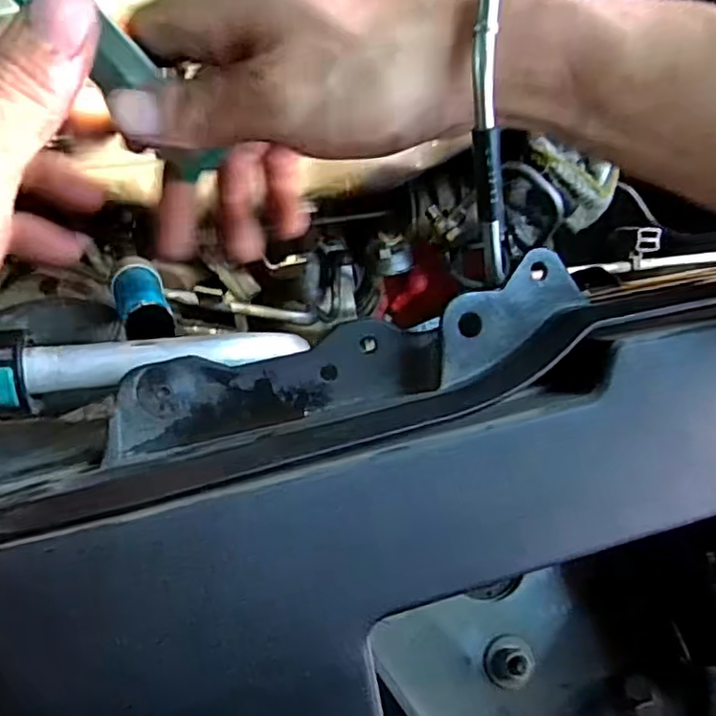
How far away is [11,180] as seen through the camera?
0.169 meters

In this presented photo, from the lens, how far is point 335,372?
242 millimetres

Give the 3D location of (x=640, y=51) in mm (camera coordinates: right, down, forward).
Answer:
(84, -91, 197)

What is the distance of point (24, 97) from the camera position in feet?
0.567

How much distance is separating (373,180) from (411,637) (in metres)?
0.275

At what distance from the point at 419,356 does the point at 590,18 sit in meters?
0.120

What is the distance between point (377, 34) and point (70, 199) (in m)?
0.137

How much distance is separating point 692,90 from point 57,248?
0.740ft

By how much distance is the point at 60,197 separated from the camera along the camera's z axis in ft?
0.830

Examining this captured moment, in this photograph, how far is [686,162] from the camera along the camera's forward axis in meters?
0.217

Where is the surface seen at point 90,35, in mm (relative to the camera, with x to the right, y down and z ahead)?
(-74, -89, 180)

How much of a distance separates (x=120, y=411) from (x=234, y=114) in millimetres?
109

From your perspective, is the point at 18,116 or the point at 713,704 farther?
the point at 713,704

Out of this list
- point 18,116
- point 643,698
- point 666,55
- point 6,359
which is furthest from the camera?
point 643,698

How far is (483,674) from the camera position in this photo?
0.297 m

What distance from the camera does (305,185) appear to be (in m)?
0.422

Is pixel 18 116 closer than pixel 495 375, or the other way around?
pixel 18 116

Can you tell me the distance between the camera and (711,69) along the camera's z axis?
197mm

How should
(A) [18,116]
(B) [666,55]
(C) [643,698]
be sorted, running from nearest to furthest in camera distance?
(A) [18,116] < (B) [666,55] < (C) [643,698]

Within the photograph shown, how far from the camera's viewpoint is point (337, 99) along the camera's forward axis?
7.98 inches

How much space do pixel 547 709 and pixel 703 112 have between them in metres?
0.258

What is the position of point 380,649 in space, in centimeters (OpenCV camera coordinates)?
(1.0, 13.4, 29.2)

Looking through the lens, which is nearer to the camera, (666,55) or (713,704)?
(666,55)
